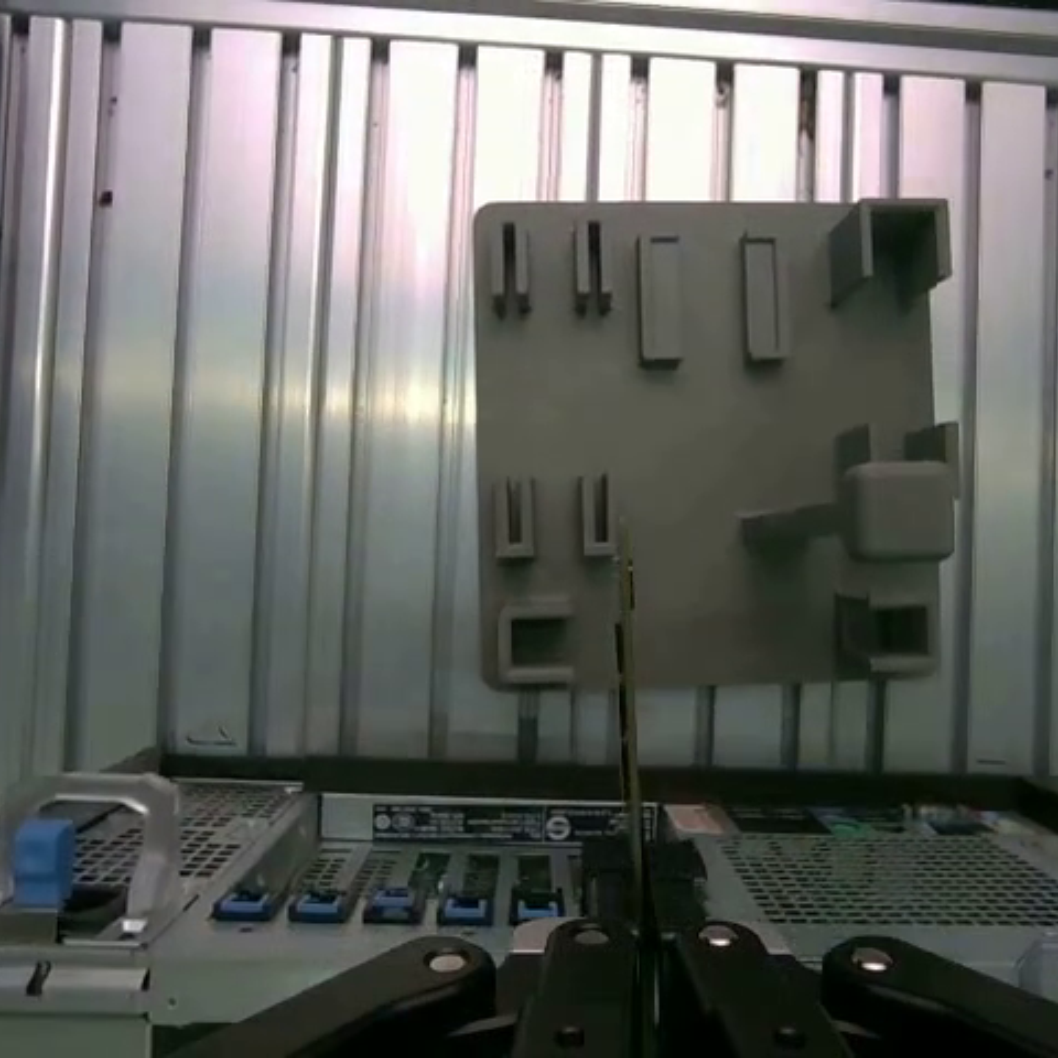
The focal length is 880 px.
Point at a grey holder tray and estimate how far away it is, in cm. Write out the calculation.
Pixel: (704, 373)
Edges: (712, 206), (720, 685)
Size in the image = √((720 - 712)² + (685 - 206)²) = 479 px
True size ≈ 21.4 cm
Depth = focal length · true size / size in the image = 880 · 21.4 / 479 = 39.3 cm
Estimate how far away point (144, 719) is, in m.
0.380
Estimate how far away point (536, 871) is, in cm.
31.9
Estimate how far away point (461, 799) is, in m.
0.373
